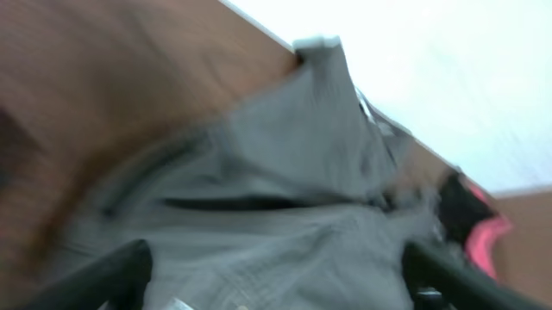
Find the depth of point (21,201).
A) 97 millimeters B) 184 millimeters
B) 184 millimeters
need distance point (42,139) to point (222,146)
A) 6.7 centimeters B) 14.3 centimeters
B) 14.3 centimeters
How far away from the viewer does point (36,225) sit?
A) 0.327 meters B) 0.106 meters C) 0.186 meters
C) 0.186 meters
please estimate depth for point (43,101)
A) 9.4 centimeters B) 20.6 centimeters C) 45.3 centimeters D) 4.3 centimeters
B) 20.6 centimeters
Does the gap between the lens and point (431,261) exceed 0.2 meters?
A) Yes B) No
B) No
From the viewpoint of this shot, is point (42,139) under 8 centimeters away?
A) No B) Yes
A) No
